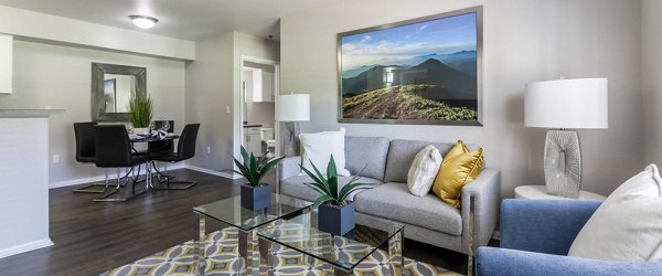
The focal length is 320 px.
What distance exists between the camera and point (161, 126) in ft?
16.0

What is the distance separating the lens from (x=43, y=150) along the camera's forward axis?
2436mm

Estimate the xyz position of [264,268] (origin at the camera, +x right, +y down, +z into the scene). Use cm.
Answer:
(-37, 72, 176)

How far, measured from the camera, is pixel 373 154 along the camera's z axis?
119 inches

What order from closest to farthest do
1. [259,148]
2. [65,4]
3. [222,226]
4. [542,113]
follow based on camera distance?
[542,113], [222,226], [65,4], [259,148]

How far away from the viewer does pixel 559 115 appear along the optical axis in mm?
1867

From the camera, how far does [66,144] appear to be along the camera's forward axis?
15.0 feet

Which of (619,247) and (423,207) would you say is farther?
(423,207)

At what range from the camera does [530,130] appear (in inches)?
98.5

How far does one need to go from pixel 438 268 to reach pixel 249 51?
4268 mm

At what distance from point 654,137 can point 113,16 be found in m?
5.44

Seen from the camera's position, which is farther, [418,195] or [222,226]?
[222,226]

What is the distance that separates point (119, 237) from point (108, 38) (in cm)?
334

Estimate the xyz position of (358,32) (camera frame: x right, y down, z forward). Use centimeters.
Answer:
(29, -111, 339)

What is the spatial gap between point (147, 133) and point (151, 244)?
7.84 ft

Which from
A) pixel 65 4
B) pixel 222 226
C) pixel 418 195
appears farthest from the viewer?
pixel 65 4

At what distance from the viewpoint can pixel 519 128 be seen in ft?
8.34

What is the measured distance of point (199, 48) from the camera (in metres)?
5.51

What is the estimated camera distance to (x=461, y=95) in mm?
2773

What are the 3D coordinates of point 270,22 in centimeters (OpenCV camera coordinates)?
(-84, -160, 448)

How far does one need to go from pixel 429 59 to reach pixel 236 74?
10.2 feet

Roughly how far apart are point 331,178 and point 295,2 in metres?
2.71

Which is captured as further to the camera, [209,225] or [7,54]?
[7,54]
